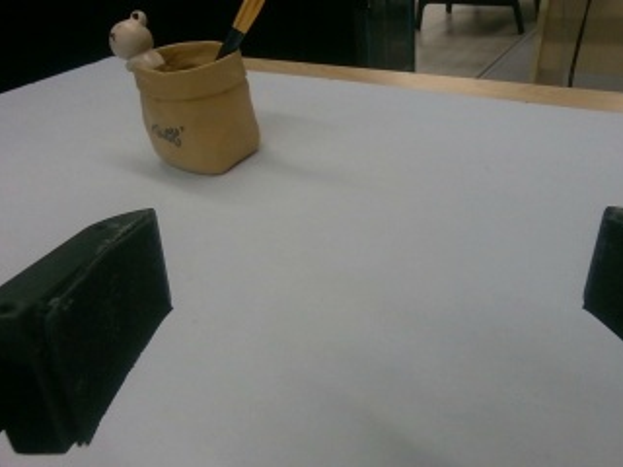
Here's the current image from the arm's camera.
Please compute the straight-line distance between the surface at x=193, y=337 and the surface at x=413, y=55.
Roughly 223.1 cm.
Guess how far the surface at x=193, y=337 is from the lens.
About 19.9 cm from the camera.
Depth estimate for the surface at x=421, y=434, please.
14.5 cm.
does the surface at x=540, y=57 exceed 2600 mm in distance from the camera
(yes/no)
no
